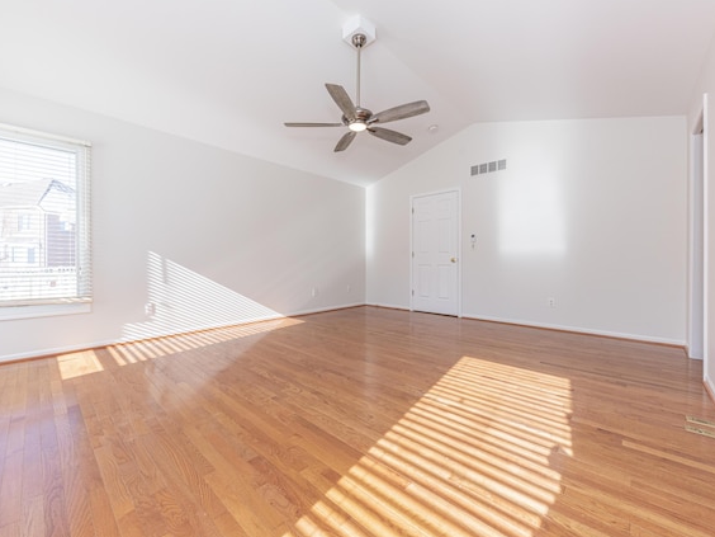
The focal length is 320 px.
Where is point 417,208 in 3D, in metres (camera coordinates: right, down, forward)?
(1.12, -1.10, 5.91)

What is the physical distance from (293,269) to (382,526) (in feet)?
14.9

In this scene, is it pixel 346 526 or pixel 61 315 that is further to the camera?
pixel 61 315

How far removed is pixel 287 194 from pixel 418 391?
3.98 m

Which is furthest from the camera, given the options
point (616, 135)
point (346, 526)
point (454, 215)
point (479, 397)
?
point (454, 215)

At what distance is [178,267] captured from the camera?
411 centimetres

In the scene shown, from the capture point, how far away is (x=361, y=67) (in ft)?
11.3

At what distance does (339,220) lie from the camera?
6215 mm

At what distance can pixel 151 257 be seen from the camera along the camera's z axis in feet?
12.7

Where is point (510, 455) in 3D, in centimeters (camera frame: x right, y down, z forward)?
(79, 96, 163)

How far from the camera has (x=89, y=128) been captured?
3390 millimetres

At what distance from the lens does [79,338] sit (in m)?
3.39

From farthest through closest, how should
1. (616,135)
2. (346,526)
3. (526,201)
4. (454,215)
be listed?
(454,215) > (526,201) > (616,135) > (346,526)

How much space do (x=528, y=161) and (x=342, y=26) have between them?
3095 mm

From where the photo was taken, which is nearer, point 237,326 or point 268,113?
point 268,113

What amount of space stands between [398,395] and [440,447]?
0.65m

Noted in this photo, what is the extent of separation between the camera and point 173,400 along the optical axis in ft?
7.44

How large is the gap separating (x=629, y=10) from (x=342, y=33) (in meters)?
2.25

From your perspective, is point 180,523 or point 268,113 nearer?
point 180,523

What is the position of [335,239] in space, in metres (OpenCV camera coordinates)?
(-0.42, -0.56, 6.16)

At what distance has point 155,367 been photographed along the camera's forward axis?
9.68ft

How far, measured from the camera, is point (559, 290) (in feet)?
14.2

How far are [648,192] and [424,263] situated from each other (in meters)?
3.15
